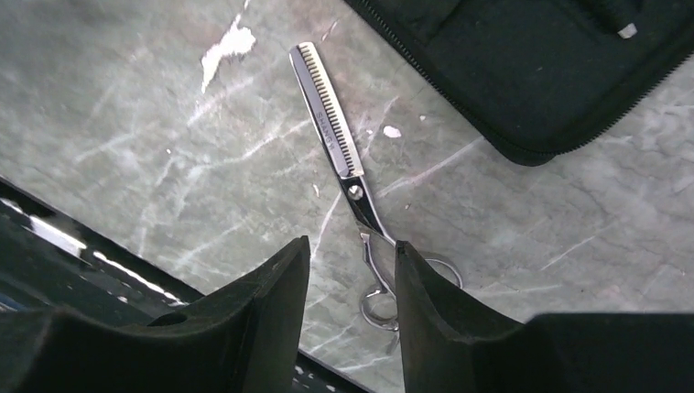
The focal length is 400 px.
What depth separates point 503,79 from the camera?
0.16m

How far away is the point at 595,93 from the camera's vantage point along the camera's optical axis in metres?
0.16

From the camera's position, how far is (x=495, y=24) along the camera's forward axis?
158 mm

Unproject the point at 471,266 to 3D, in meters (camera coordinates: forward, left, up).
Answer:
(0.204, -0.065, -0.036)

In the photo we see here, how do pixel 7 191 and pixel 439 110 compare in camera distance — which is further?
pixel 7 191

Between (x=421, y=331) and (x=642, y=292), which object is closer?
(x=421, y=331)

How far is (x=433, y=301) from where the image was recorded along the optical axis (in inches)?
3.35

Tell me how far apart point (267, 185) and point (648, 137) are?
18.1 centimetres

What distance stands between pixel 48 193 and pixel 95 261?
4.3 cm

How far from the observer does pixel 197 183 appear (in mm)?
204

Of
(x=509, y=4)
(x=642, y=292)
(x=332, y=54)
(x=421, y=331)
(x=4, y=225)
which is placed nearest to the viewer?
(x=421, y=331)

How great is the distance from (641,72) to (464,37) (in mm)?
75

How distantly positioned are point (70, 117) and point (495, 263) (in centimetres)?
22.4

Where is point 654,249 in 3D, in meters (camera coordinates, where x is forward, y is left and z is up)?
(0.192, -0.155, -0.027)

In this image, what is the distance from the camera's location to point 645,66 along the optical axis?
0.511 ft

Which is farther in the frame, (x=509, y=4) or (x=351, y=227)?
(x=351, y=227)

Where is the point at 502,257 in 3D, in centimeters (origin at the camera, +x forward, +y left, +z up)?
(20.1, -8.0, -3.2)

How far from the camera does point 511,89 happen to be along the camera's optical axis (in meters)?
0.17

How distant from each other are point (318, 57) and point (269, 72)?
0.079 feet

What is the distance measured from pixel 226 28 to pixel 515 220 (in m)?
0.16

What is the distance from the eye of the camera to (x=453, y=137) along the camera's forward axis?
183mm

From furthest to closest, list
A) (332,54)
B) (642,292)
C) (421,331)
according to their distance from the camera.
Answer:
(642,292)
(332,54)
(421,331)

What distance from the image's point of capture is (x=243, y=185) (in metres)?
0.20
